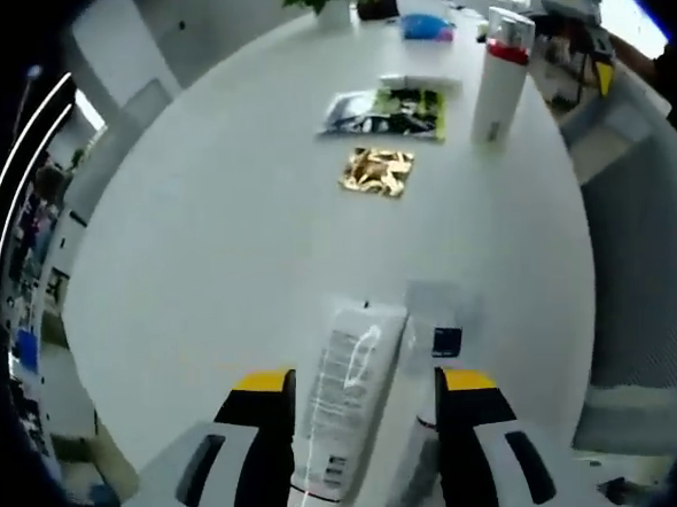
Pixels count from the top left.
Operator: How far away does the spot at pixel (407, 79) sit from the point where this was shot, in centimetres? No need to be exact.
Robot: 27 centimetres.
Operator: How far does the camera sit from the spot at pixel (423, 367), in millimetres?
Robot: 153 millimetres.
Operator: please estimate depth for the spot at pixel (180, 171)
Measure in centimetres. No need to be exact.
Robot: 35 centimetres.
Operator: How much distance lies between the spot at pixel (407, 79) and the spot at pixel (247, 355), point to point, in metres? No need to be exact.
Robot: 0.39 metres.
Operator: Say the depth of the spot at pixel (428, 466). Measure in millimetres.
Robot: 102 millimetres.
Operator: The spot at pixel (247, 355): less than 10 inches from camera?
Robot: Yes.
